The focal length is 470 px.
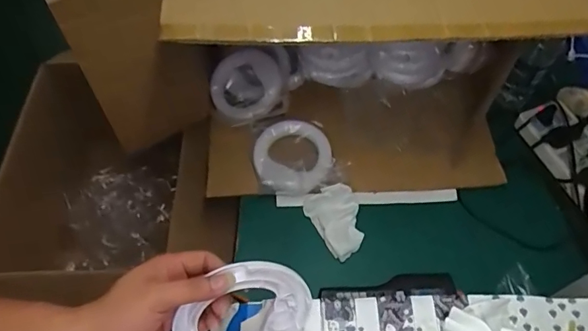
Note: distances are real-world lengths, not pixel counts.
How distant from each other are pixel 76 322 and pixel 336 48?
2.016ft

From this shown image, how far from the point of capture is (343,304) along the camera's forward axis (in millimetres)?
546

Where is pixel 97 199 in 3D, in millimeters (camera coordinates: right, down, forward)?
(-498, 85, 1181)

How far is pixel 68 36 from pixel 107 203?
0.643m

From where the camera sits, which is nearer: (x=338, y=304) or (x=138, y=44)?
(x=338, y=304)

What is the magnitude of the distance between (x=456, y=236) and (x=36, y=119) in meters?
0.864

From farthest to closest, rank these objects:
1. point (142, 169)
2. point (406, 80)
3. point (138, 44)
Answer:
point (142, 169)
point (406, 80)
point (138, 44)

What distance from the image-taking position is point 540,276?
78.5 centimetres

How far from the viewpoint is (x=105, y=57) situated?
2.192ft

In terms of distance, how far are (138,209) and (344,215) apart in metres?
0.632

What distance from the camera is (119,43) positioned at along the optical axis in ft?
2.152

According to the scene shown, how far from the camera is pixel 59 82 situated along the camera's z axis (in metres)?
0.884

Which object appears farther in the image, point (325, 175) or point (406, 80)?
point (406, 80)

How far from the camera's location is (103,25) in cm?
61.1

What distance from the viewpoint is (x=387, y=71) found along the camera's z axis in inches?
34.22

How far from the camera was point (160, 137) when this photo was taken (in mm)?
863

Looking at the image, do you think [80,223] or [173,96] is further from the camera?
[80,223]

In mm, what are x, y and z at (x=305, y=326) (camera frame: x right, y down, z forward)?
(13, 181, 532)

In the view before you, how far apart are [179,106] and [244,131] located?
0.132 m

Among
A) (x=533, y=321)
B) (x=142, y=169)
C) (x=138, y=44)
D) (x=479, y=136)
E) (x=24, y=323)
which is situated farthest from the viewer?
(x=142, y=169)

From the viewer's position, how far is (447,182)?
80.8 cm

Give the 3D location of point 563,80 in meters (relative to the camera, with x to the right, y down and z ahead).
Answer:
(0.552, -0.175, 0.954)

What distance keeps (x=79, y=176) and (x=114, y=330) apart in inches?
32.00
